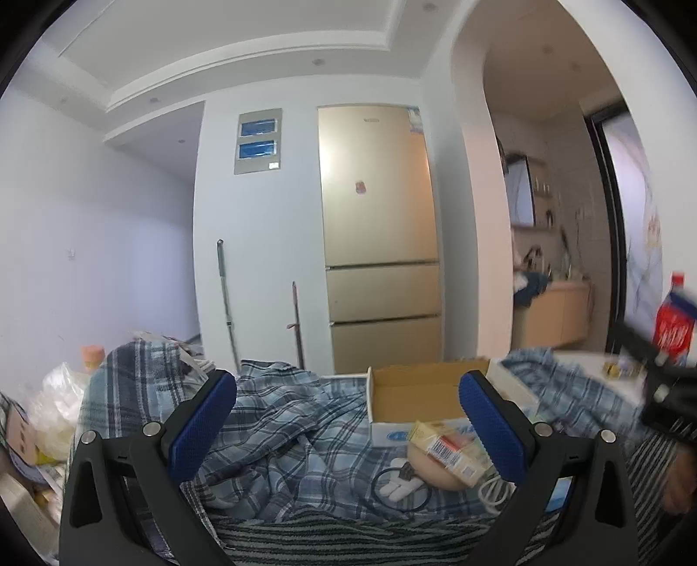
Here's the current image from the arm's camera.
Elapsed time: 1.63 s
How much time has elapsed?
1.63 s

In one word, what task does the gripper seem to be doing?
Packing

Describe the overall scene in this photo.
A two-fingered gripper with blue pads reaches over a surface covered in crumpled plaid cloth, with an open cardboard box, a small package and some cables on it. Behind it are white walls, a tall gold-coloured refrigerator and an archway leading to a room with a sink area. A blurry dark object and a red bottle are at the right edge.

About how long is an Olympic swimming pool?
50 metres

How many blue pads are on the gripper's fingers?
Two

Point 414,352 is further than the crumpled blue plaid cloth at 279,440 by how much? Tell me briefly.
Looks like 36.5 in.

